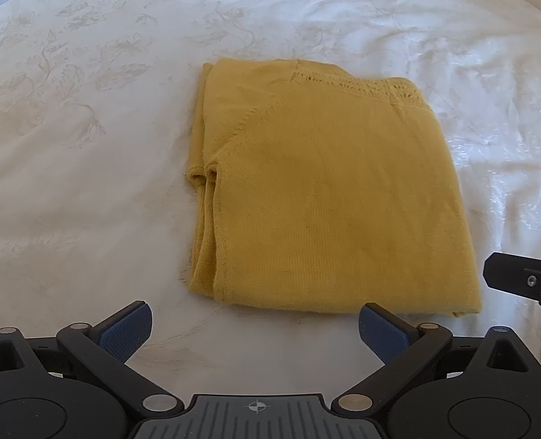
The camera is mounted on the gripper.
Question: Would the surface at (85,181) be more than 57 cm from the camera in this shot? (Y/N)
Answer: N

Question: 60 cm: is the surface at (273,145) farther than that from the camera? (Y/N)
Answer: N

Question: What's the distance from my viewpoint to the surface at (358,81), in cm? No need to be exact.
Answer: 33 cm, roughly.

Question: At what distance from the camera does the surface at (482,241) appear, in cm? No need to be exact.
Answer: It's 24 cm away.

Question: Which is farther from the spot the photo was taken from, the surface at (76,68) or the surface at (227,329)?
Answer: The surface at (76,68), it's more distant.

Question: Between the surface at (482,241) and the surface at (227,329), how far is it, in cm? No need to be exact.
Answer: 22 cm

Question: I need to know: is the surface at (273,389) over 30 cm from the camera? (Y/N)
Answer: N

